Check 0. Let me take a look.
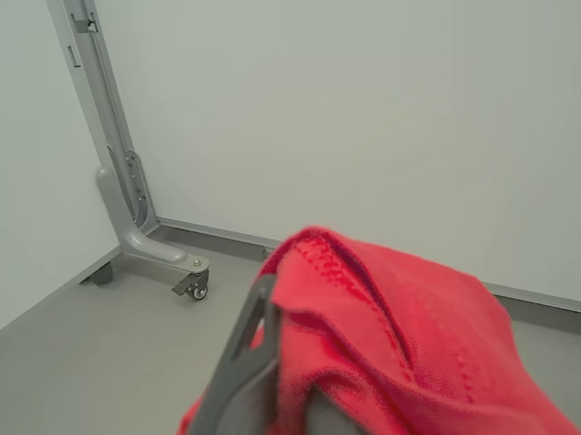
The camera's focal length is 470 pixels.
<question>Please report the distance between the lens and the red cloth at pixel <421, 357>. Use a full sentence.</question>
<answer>The range from the camera to the red cloth at pixel <421, 357> is 3.2 inches.</answer>
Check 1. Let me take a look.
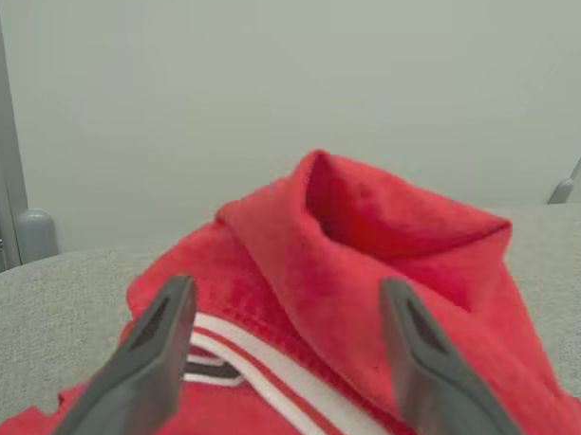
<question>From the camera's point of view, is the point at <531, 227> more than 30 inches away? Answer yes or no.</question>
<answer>no</answer>
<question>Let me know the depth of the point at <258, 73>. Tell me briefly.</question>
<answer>The point at <258, 73> is at a depth of 22.5 inches.</answer>
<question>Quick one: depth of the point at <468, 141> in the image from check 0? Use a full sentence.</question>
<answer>The point at <468, 141> in the image from check 0 lies at roughly 26.9 inches from the camera.</answer>
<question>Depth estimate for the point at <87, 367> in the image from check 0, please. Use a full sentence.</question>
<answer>The camera sees the point at <87, 367> in the image from check 0 at a depth of 31.1 inches.</answer>
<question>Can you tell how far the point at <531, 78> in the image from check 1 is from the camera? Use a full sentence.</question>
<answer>In camera coordinates, the point at <531, 78> in the image from check 1 has a depth of 30.3 inches.</answer>
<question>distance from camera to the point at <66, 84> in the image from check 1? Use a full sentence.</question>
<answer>By my estimate, the point at <66, 84> in the image from check 1 is 19.1 inches from the camera.</answer>
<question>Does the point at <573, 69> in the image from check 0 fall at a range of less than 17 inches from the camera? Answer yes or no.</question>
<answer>no</answer>
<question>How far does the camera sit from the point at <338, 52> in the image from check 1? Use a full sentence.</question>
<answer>In camera coordinates, the point at <338, 52> in the image from check 1 has a depth of 23.7 inches.</answer>
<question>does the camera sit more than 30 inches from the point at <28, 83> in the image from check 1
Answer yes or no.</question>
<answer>no</answer>
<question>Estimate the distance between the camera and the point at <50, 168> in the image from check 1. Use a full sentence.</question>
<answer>The image puts the point at <50, 168> in the image from check 1 at a depth of 20.6 inches.</answer>
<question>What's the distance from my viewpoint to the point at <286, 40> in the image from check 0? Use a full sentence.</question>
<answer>The point at <286, 40> in the image from check 0 lies at roughly 28.9 inches from the camera.</answer>
